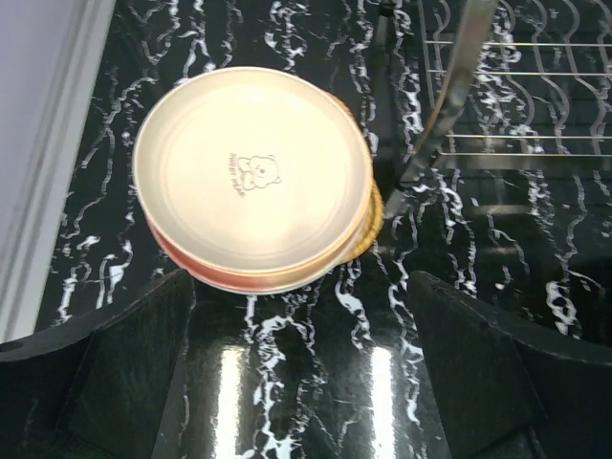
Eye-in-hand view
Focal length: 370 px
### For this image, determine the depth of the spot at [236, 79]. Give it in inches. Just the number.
13.5

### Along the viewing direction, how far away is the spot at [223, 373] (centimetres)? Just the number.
35.8

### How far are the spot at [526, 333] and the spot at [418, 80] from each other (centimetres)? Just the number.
44.2

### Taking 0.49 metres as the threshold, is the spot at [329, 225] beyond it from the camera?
No.

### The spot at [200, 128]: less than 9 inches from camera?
No.

